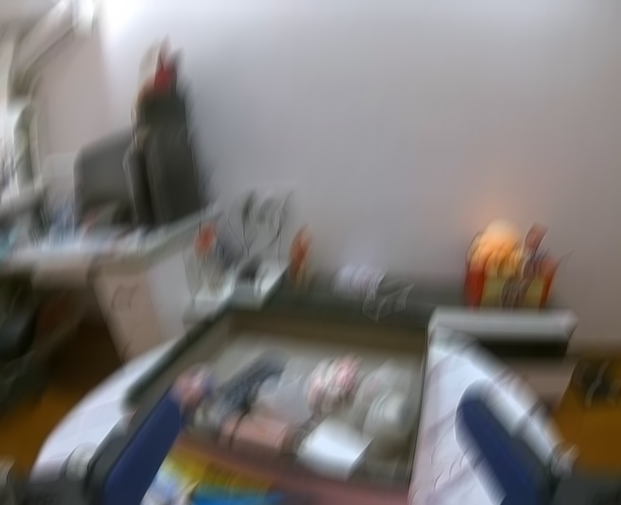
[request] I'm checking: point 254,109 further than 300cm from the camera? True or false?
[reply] False.
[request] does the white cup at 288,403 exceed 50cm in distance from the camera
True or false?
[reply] False.
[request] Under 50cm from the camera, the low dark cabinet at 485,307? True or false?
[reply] False.
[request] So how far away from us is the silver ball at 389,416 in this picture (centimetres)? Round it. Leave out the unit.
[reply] 24
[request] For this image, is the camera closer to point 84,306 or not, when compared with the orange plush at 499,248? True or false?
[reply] False.
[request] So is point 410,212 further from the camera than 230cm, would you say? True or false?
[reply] False.
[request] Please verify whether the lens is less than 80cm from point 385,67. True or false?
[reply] False.
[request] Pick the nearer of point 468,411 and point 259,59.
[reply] point 468,411
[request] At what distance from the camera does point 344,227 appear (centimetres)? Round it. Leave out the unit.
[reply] 135
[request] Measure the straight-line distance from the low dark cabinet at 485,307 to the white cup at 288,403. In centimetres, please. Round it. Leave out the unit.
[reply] 104
